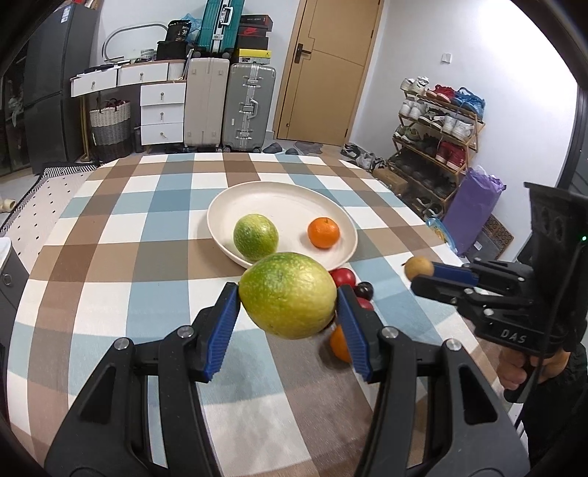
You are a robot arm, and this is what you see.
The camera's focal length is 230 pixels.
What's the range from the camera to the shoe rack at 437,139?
about 1.534 meters
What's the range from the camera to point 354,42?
about 1.886 meters
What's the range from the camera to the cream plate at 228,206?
about 0.369 meters
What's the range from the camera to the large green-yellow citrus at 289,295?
about 0.101 meters
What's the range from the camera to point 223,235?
about 0.321 meters
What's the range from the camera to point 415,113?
about 1.528 meters
